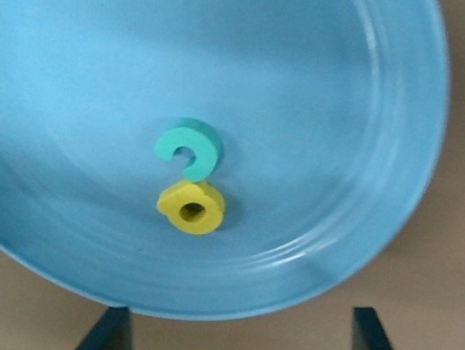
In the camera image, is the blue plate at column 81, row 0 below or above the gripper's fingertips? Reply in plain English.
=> The blue plate at column 81, row 0 appears above the gripper's fingertips in the camera image.
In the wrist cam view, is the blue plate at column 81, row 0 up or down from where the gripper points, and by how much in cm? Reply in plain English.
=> In end-effector coordinates, the vertical delta from the gripper's pointing axis to the blue plate is 11.4 centimetres up.
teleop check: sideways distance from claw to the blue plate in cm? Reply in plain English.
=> The horizontal offset in the image from the tool tip to the blue plate is 5.6 centimetres left.
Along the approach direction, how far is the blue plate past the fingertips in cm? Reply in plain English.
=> The axial distance from the jaws to the blue plate is 0.9 centimetres.
